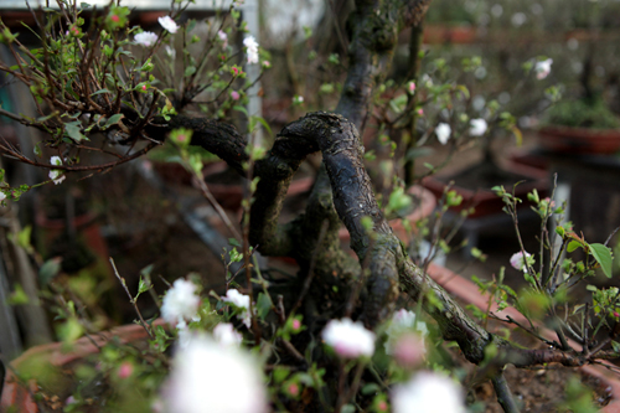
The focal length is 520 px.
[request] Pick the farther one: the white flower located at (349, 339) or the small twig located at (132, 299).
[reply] the small twig
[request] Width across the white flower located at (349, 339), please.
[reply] 3.2cm
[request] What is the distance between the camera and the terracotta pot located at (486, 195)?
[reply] 137.9cm
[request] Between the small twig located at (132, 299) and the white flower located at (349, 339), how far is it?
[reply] 22.9cm
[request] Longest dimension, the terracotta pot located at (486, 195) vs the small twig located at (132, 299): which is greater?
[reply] the terracotta pot
